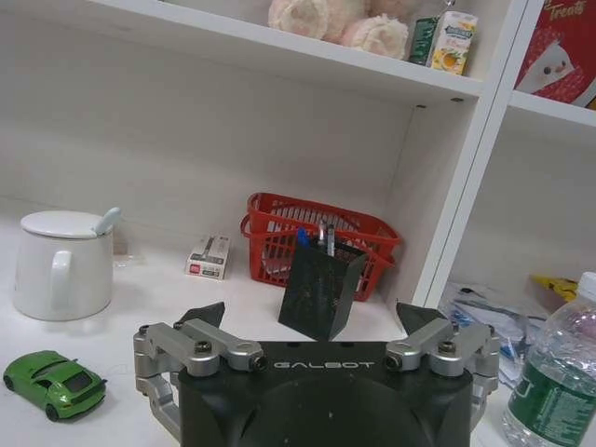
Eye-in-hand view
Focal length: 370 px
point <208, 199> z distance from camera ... 67.5 centimetres
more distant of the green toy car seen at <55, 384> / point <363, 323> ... Point <363, 323>
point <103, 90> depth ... 62.6 centimetres
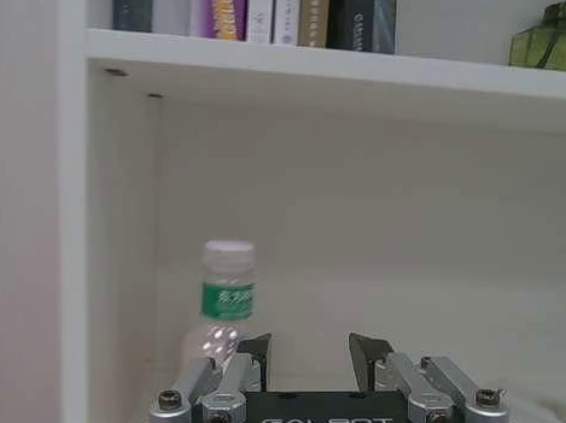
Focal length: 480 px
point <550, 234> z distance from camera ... 56.8 centimetres
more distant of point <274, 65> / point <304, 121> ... Point <304, 121>
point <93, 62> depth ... 31.1 centimetres
